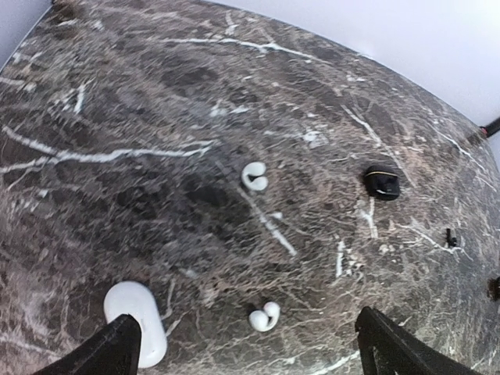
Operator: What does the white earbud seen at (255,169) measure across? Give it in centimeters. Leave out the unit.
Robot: 2
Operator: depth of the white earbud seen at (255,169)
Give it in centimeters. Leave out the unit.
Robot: 26
